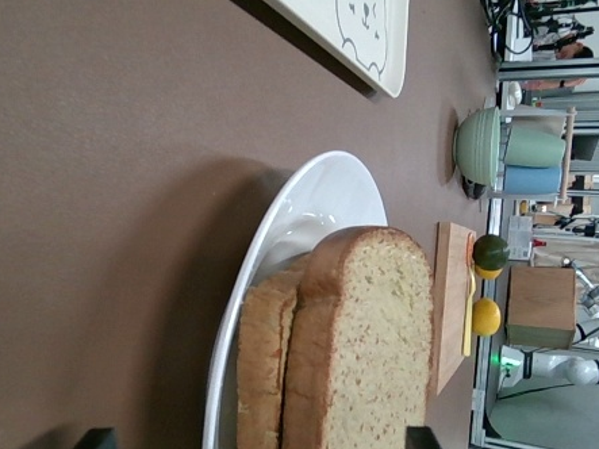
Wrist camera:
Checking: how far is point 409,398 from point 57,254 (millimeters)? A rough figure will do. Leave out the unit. 185
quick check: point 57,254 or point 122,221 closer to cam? point 57,254
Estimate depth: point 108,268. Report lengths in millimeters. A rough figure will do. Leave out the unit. 165
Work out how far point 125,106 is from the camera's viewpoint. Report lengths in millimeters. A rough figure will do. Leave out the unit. 168
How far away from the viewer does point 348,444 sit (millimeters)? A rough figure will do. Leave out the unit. 214
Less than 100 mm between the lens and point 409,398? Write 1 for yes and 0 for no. 0
